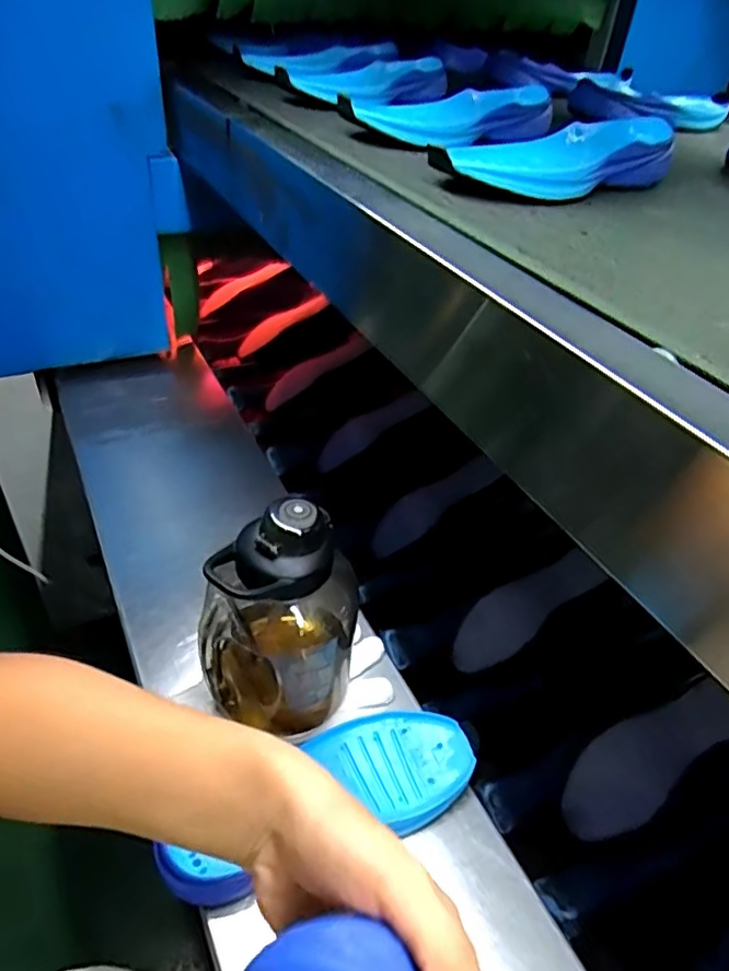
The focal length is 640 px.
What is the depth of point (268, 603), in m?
0.491
